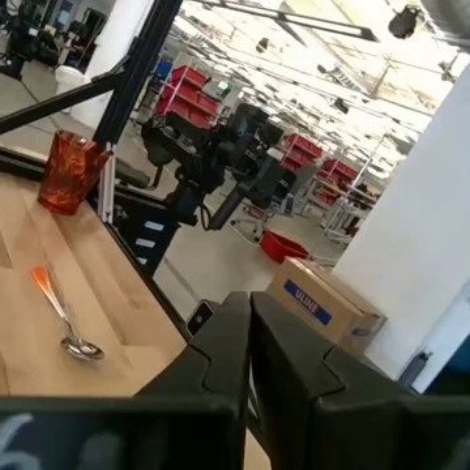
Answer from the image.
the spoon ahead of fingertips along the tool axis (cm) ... 24
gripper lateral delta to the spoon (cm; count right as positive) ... -14
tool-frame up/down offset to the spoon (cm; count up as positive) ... -18
